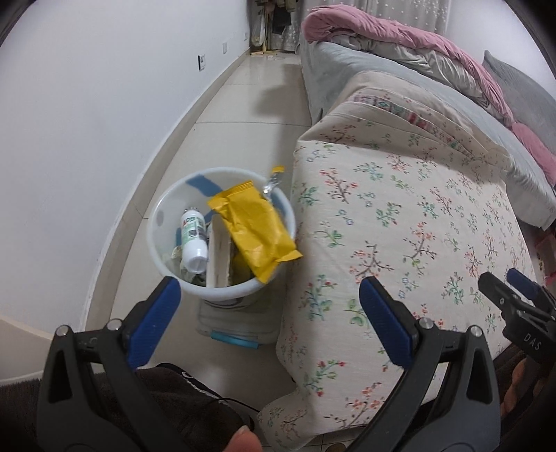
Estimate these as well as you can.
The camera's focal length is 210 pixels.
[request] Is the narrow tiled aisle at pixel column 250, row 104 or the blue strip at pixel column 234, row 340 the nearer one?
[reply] The blue strip.
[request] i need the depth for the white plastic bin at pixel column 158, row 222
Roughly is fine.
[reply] 10 inches.
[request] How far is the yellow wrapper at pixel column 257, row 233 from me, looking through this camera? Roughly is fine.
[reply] 9 inches.
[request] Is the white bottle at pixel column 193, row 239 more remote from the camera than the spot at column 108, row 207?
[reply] No.
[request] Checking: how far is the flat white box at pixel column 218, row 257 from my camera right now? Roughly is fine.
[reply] 9 inches.
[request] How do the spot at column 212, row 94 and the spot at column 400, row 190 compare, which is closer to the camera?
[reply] The spot at column 400, row 190.
